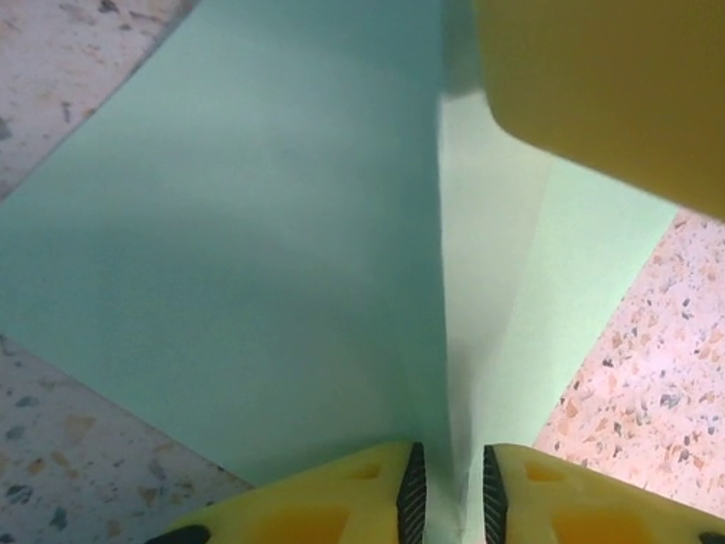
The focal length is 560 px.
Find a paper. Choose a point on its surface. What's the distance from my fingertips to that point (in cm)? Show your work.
Where the fingertips would meet: pixel (452, 469), depth: about 9.3 cm
Paper: pixel (222, 256), depth: about 7.9 cm
Forward = object depth - fingertip depth = 7.9 - 9.3 = -1.4 cm
Right of the fingertips: about -3.2 cm
Down from the fingertips: about -3.5 cm
Total distance = sqrt(forward^2 + right^2 + down^2) = sqrt((-1.4)^2 + (-3.2)^2 + (-3.5)^2) = 4.9 cm
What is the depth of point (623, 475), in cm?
12.0
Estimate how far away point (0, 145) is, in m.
0.07
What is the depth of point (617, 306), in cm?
11.7
